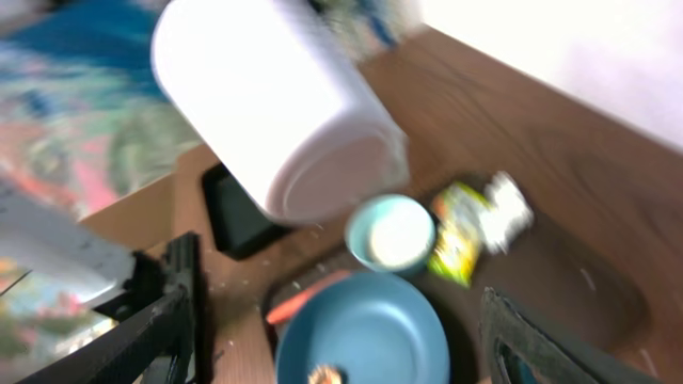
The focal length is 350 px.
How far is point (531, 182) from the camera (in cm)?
52.3
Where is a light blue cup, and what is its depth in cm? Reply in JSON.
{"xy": [378, 209], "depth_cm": 53.1}
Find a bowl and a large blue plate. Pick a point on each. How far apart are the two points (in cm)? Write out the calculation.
Bowl: pixel (390, 235), depth: about 52.8 cm
Large blue plate: pixel (366, 330), depth: about 45.1 cm
Difference across the image: about 12.2 cm
Depth difference = 52.8 - 45.1 = 7.7 cm
Distance = sqrt(difference across the image^2 + depth difference^2) = sqrt(12.2^2 + 7.7^2) = 14.4 cm
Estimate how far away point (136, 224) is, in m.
1.064
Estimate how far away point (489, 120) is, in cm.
64.6
